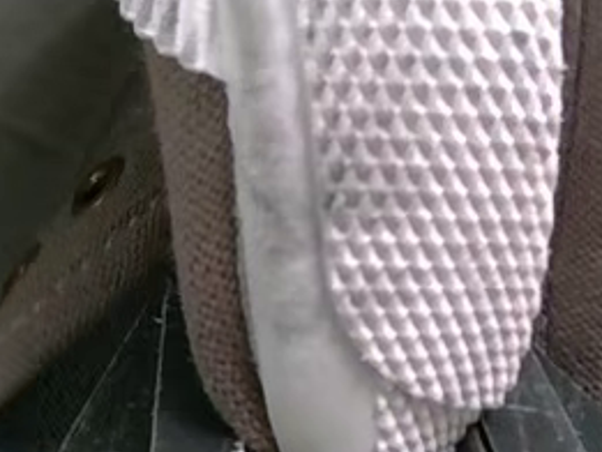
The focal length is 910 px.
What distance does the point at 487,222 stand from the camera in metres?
0.06

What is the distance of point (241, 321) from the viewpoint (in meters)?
0.07

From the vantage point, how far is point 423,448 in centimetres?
6.7

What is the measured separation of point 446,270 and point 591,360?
0.03 meters

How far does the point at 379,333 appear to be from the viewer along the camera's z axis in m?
0.06

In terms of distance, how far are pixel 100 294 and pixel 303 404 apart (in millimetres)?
29

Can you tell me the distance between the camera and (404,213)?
61 mm

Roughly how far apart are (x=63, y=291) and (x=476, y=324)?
0.04m

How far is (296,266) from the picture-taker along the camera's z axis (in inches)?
2.45

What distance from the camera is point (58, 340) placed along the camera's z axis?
8.6cm

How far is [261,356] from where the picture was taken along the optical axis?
65mm

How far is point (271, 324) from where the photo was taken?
6.3cm

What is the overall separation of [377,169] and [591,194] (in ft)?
0.11

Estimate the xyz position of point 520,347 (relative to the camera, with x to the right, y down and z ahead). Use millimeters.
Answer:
(16, 9, 68)

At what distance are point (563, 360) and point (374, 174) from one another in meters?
0.04

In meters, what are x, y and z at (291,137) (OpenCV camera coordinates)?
(-0.001, -0.006, 0.062)

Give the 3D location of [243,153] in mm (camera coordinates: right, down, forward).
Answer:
(-4, -5, 63)
